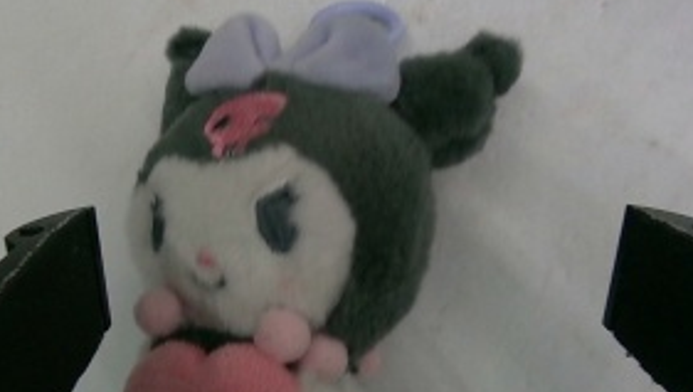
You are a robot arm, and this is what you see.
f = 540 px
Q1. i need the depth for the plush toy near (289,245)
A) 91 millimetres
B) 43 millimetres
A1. A)

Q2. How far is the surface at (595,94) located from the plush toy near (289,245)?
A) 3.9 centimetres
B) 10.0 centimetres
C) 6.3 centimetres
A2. B)

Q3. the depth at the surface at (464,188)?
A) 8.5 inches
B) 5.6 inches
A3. B)

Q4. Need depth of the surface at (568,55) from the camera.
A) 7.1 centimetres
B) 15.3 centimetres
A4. B)

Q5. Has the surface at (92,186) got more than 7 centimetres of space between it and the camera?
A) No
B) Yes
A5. B)

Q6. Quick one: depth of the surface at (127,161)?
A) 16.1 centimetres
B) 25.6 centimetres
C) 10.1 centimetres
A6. A)

